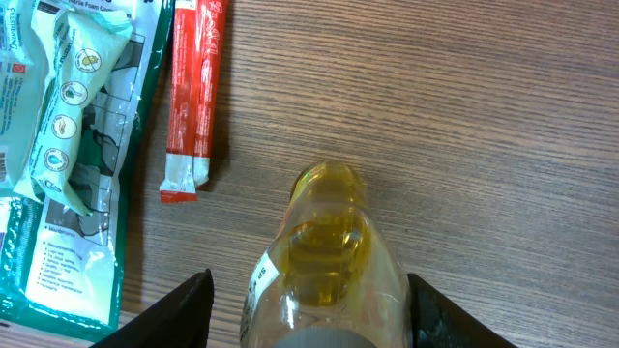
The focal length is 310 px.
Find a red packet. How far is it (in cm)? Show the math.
Location: (200, 14)
Opposite edges: (171, 99), (214, 103)
Span in pixels = √((214 − 171)² + (103 − 99)²) = 43 px
Physical span ≈ 2.6 cm
Distance from the camera = focal length × physical span ÷ span in pixels = 310 × 2.6 ÷ 43 = 18.7 cm
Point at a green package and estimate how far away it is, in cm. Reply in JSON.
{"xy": [61, 246], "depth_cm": 21.1}
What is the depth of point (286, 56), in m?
0.189
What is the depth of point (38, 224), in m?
0.211
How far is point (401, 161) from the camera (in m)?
0.195
